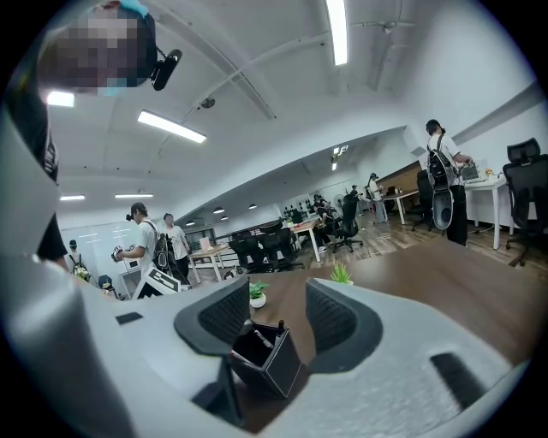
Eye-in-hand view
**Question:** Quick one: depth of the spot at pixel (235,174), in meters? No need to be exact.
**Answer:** That's 3.37 m.

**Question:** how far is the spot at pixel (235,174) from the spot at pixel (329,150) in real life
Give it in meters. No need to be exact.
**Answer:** About 2.46 m, straight-line.

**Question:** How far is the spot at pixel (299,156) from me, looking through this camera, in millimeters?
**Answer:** 2674 mm from the camera.

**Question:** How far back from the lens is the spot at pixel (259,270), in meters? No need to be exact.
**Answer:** That's 2.51 m.

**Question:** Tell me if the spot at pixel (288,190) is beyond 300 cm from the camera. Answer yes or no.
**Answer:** Yes.

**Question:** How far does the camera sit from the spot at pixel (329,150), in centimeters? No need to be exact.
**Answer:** Approximately 255 cm.

